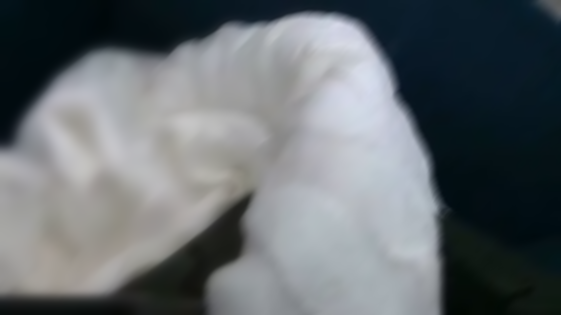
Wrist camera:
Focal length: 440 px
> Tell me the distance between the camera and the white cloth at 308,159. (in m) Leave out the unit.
0.075
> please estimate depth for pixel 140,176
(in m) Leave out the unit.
0.144
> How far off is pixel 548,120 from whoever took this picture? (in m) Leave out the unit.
0.162
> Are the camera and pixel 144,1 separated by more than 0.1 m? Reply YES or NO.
YES
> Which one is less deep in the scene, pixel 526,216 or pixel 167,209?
pixel 167,209
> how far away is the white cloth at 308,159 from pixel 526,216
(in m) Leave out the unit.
0.159
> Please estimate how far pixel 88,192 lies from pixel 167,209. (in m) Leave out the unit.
0.032
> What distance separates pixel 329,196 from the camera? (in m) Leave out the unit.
0.070
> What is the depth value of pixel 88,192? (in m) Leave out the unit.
0.149
